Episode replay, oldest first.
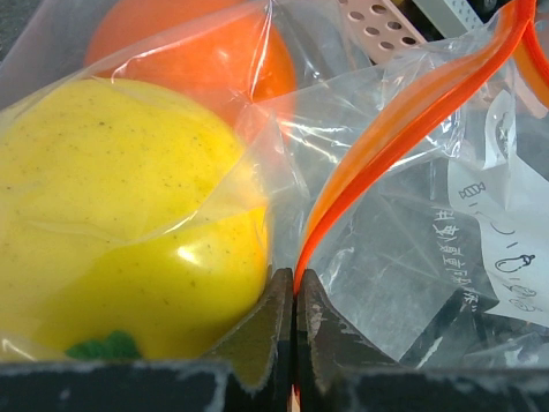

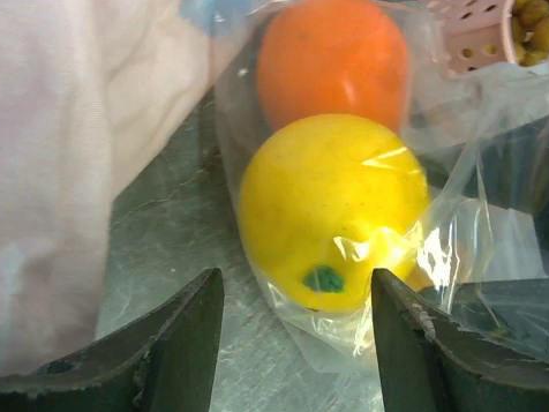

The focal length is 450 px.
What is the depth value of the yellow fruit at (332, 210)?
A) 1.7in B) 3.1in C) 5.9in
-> C)
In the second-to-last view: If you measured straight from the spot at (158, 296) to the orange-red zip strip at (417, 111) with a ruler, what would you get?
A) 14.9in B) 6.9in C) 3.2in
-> C)
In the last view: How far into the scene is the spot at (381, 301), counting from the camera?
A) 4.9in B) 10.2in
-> A)
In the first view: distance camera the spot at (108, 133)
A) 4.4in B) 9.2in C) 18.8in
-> A)
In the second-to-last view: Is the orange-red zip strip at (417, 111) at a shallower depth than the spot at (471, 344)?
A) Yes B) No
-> A)
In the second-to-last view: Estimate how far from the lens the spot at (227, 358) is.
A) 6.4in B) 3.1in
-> B)
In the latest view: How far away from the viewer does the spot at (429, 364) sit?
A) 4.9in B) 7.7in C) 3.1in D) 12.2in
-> C)
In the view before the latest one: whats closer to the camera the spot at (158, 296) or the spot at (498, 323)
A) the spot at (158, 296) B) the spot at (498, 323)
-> A)
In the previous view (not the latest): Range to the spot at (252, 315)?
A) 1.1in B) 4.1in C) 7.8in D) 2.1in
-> B)
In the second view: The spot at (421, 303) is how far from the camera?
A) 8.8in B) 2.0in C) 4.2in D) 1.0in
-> C)
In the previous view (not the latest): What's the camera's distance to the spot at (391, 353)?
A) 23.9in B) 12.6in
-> B)
